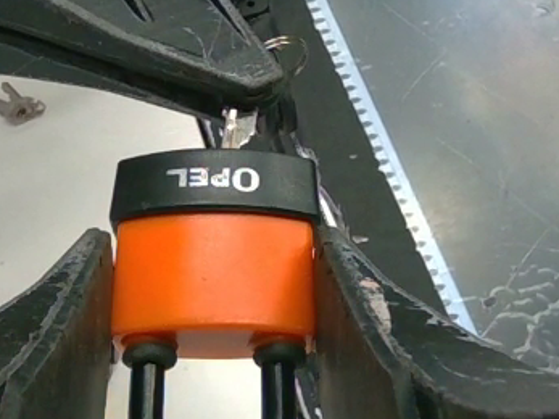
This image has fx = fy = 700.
1. Estimate the distance between the camera and the point at 361,145.
20.5 inches
2. So is the point at 8,253 further from the camera than 30 inches, would you say? Reply YES or NO.
NO
3. How far back from the lens is the point at 480,81?
21.6 inches
4. How far is the point at 377,71 from me, looking through this camera?
21.5 inches
5. Tell me which of the point at 305,321 and the point at 500,261 is more distant from the lens.
the point at 500,261
6. What's the z-distance of the point at 65,215 from the camera?
19.3 inches
